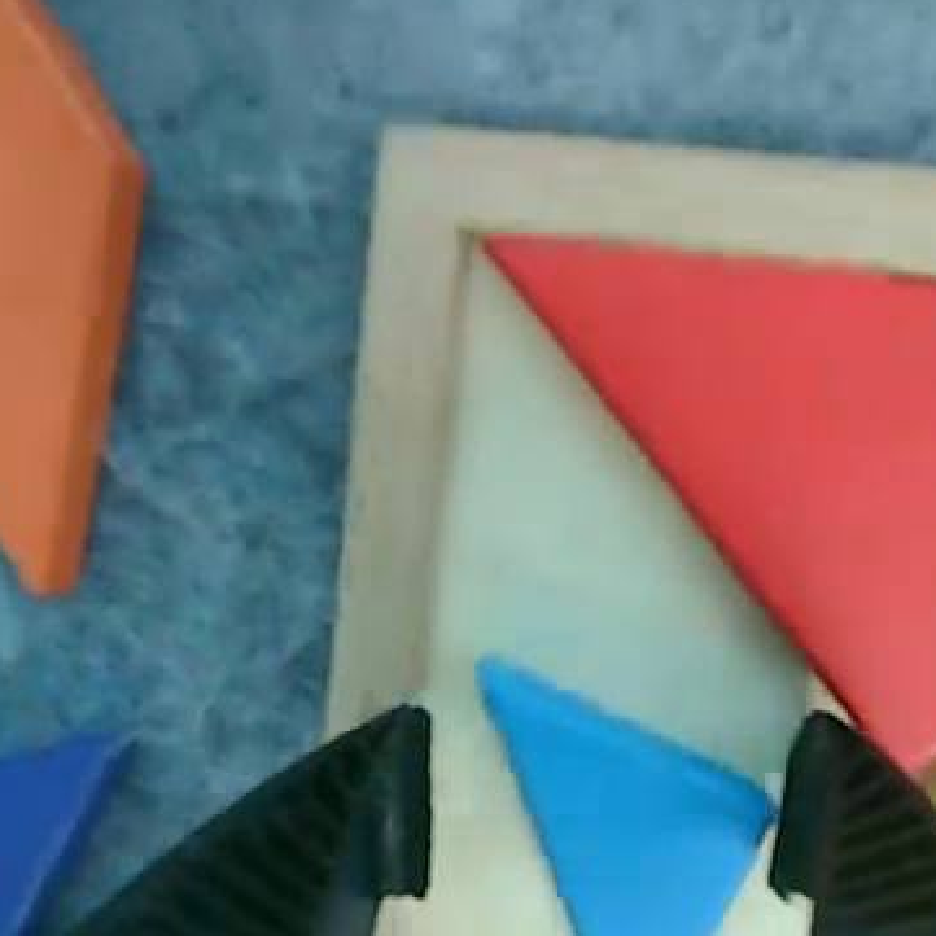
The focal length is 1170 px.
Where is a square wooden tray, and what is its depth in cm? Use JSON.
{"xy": [400, 421], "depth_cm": 12.0}
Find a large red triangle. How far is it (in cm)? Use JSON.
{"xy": [916, 475], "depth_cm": 11.3}
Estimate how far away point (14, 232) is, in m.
0.124
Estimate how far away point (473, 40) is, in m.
0.123
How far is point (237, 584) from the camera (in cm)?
13.5
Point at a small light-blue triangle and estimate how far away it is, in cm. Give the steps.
Location: (618, 849)
Edge pixels: (553, 871), (763, 790)
Size in pixels = √((763 - 553)² + (871 - 790)²) = 225 px
Physical size ≈ 2.4 cm
Depth = focal length · physical size / size in pixels = 1170 · 2.4 / 225 = 12.5 cm
